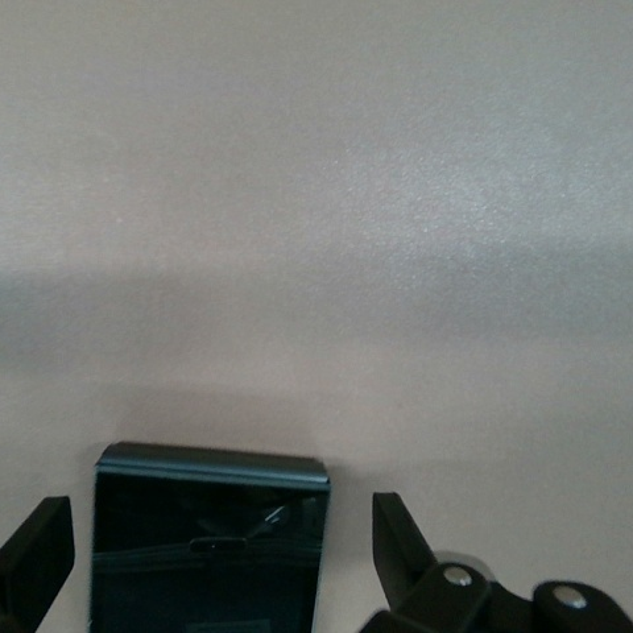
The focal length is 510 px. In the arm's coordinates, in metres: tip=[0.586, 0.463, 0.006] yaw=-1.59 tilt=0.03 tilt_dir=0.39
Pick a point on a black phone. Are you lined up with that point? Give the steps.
Black phone: at (210, 541)
Where the gripper would land: (222, 504)
Error right in the image ≈ -0.004 m
Error up in the image ≈ -0.010 m
Image right, in the arm's axes = (cos(yaw), sin(yaw)) = (cos(-1.59), sin(-1.59)) = (-0.019, -1.000)
Image up, in the arm's axes = (-sin(yaw), cos(yaw)) = (1.000, -0.019)
Move = error right · image right + error up · image up = -0.004 · (-0.019, -1.000) + (-0.010) · (1.000, -0.019) = (-0.010, 0.004) m
Goal = tip + move = (0.586, 0.463) + (-0.010, 0.004) = (0.576, 0.467) m
Distance to move = √((-0.010)² + 0.004²) = 0.011 m
Lined up (within 0.02 m)? 0.011 < 0.02, so yes
